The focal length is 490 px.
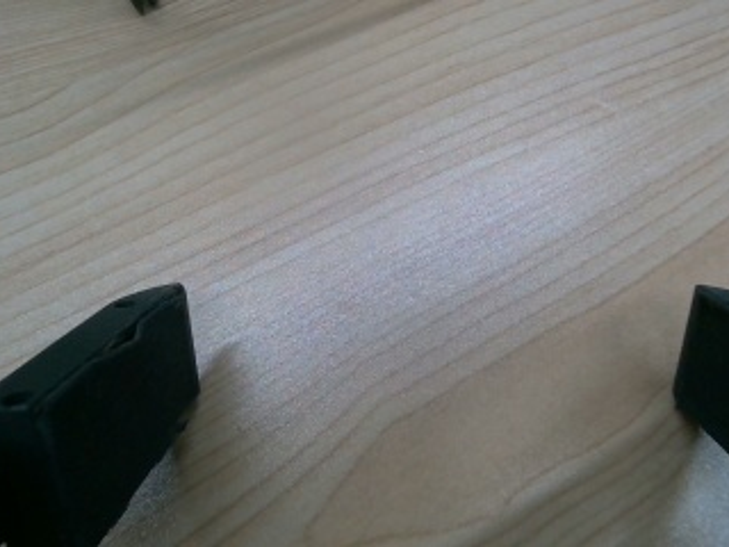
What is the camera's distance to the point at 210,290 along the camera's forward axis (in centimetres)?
10.7

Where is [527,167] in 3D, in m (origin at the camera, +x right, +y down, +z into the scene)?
(0.040, -0.026, 0.119)

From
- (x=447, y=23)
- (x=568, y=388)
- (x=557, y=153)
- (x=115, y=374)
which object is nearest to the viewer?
(x=115, y=374)

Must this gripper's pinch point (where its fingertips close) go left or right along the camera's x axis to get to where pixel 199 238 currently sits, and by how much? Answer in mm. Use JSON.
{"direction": "left", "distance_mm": 52}

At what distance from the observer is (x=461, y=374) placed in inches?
3.82

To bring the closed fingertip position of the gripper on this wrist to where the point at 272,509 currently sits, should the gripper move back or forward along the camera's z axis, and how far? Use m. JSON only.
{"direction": "back", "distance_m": 0.024}

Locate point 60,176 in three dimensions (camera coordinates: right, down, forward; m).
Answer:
(-0.073, -0.023, 0.121)

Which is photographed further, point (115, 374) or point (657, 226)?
point (657, 226)

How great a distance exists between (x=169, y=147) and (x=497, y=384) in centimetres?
9.6

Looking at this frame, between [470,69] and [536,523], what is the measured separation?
11.1 centimetres

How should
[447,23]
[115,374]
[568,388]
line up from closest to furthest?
[115,374], [568,388], [447,23]

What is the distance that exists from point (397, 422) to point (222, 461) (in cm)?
3.3

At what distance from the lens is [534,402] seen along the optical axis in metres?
0.094

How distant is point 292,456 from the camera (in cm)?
9.2

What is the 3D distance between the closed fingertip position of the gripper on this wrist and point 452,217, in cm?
2.0

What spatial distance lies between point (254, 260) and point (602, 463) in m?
0.081

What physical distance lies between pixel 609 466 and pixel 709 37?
0.415 feet

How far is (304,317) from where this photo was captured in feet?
0.339

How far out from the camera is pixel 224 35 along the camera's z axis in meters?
0.142

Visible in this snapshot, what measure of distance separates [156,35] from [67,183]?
0.053m

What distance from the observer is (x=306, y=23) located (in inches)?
5.64

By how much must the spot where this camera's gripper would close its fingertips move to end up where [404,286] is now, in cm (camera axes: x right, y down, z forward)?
(-0.6, -0.4, -0.6)

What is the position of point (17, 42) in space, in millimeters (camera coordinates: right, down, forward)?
(-99, -66, 143)

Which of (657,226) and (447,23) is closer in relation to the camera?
(657,226)

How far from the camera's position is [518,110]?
12.7 cm

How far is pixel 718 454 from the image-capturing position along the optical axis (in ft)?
0.291
